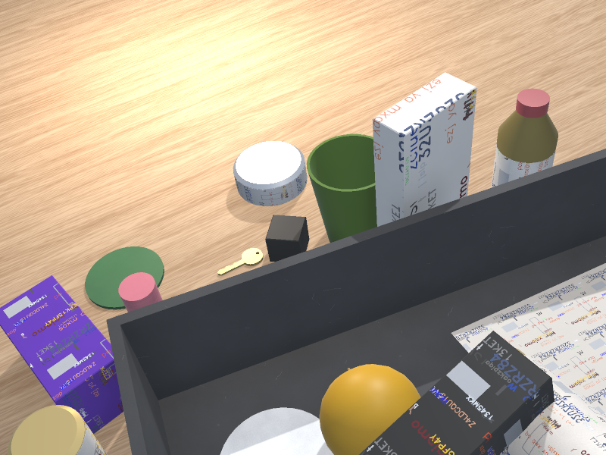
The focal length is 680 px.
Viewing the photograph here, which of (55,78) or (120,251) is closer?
(120,251)

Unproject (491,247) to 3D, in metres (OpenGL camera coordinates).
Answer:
(0.180, -0.019, -0.650)

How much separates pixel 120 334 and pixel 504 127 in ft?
1.368

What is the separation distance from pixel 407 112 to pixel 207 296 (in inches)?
8.87

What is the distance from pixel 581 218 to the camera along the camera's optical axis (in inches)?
26.32

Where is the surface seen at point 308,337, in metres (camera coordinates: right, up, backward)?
(0.005, -0.104, -0.644)

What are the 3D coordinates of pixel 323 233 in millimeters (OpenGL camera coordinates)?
(22, -6, -756)

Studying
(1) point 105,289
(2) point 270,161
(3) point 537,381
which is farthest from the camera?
(2) point 270,161

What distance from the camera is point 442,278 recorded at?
0.655 m

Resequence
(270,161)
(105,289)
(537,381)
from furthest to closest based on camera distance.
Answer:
(270,161), (105,289), (537,381)

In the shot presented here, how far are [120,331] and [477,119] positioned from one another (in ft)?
1.761

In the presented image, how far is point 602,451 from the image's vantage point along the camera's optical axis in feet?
1.339

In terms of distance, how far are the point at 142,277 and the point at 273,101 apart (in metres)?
0.371

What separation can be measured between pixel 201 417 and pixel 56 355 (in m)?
0.137

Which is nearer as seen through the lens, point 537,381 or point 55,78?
point 537,381

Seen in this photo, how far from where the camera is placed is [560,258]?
2.270ft

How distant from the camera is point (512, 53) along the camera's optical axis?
3.148ft

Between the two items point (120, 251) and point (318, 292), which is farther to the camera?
point (120, 251)

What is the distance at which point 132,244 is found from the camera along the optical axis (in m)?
0.776

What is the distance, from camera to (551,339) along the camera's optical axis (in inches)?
23.51

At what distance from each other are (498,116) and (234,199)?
0.351 meters

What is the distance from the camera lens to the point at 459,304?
26.20 inches

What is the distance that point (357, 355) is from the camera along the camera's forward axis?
638 mm
